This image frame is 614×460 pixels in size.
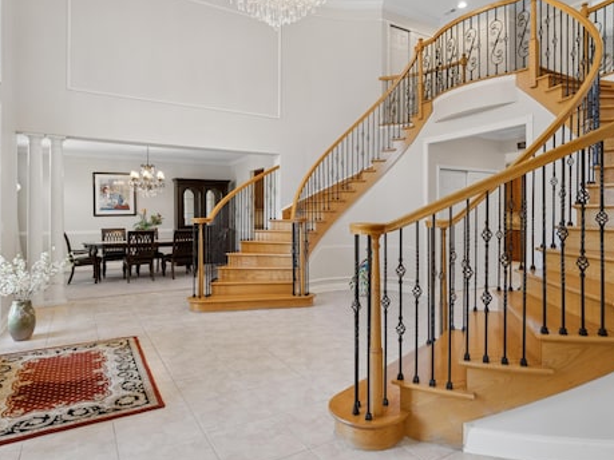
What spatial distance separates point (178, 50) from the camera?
6.31m

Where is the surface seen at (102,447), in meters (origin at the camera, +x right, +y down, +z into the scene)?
(-1.09, 1.16, 2.35)

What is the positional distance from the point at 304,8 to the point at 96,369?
13.7 feet

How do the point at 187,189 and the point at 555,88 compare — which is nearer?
the point at 555,88

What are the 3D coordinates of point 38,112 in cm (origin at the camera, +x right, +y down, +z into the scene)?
(-345, -152, 555)

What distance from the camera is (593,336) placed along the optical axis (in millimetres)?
1955

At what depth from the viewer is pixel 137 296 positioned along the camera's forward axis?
6453 mm

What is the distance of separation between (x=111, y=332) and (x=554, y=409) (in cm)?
415

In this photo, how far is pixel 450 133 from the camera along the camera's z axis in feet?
19.1

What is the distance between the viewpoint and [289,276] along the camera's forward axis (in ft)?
19.4

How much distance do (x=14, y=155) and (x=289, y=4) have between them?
373 cm

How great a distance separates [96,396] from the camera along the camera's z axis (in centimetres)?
300

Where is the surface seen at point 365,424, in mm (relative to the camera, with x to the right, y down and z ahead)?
(314, 1018, 2204)

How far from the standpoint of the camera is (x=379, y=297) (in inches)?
87.9

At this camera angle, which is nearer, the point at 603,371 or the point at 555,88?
the point at 603,371

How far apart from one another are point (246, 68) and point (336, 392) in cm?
554

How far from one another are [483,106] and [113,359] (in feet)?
16.4

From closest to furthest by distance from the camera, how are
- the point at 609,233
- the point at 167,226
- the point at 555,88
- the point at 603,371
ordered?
the point at 603,371 → the point at 609,233 → the point at 555,88 → the point at 167,226

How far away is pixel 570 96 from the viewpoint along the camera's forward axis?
441cm

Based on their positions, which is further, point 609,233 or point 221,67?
point 221,67

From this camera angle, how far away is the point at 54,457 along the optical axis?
7.46ft

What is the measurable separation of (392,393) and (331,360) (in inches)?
43.9

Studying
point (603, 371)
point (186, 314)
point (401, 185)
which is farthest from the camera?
point (401, 185)
